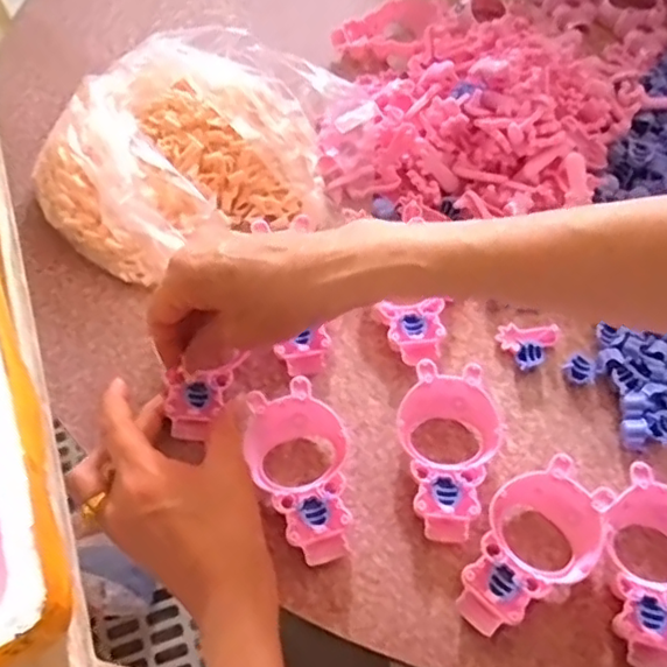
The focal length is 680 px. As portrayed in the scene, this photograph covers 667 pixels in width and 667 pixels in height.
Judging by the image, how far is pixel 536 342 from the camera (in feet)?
1.484

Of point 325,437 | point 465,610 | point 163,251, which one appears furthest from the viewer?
point 163,251

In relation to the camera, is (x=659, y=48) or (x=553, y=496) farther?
(x=659, y=48)

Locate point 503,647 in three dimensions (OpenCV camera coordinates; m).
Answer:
(0.091, 0.168, 0.364)

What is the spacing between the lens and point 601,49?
0.615m

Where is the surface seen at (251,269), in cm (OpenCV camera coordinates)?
(-4.1, -3.2, 34.0)

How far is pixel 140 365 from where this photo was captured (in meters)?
0.444

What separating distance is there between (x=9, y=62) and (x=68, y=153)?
0.201m

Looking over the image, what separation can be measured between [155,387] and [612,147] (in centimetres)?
37.4

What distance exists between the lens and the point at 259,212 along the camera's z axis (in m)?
0.505

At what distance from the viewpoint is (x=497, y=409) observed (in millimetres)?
433

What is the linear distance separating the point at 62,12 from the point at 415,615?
0.601m

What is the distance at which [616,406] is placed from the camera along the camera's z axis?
43.6 cm

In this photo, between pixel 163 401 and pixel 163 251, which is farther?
pixel 163 251

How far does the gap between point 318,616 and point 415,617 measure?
0.053 meters

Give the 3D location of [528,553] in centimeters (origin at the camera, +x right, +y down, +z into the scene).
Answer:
(11.2, 12.6, 38.9)

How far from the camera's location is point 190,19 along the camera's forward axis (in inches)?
25.06

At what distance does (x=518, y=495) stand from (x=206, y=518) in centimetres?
18.4

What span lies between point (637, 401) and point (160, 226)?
33.0 cm

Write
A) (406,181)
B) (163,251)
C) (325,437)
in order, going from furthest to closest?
(406,181), (163,251), (325,437)

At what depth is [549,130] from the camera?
1.585 ft

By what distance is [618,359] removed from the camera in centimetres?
43.8

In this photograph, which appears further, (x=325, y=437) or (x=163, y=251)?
(x=163, y=251)
